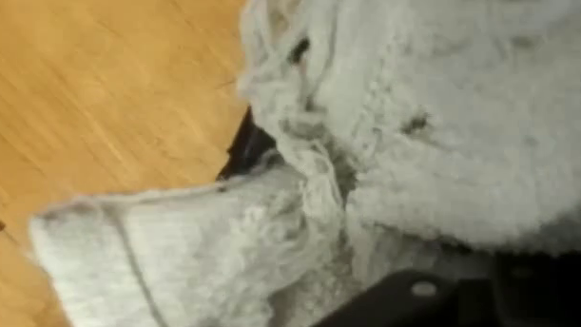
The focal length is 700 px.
Find the distance between pixel (40, 125) and the camera. Answer in inches. Don't use digits. -> Thirteen inches.
Pixel (71, 159) is less than 20 inches from camera, true? -> Yep.
What depth does the camera see pixel (54, 0) at? Answer in inches. Don't use digits. -> Thirteen inches.
